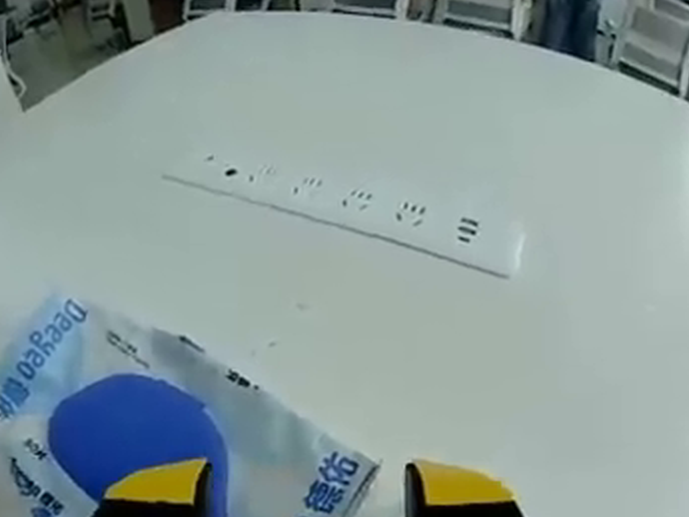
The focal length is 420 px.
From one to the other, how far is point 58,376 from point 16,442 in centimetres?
4.8

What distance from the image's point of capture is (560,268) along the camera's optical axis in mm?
265

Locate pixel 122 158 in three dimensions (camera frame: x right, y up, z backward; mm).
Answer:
(-223, 105, -378)

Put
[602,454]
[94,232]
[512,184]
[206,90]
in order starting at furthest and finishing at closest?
1. [206,90]
2. [512,184]
3. [94,232]
4. [602,454]

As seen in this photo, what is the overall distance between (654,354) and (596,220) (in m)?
0.127

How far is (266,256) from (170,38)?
2.307ft

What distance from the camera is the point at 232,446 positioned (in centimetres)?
17.3

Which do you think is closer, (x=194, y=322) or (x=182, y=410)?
(x=182, y=410)

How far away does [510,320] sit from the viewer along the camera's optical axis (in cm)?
23.6

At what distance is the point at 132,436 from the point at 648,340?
30.8 cm

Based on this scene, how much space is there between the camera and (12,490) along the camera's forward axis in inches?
5.90

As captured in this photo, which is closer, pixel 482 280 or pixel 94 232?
pixel 482 280

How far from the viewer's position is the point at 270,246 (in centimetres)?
28.2

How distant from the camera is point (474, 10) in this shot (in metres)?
2.267

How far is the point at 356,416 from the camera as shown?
0.645ft

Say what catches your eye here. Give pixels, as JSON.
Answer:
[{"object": "pack", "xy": [162, 454]}]

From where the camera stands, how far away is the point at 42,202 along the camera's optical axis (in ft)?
1.096

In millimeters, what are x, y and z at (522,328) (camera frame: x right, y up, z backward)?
(106, -40, -232)
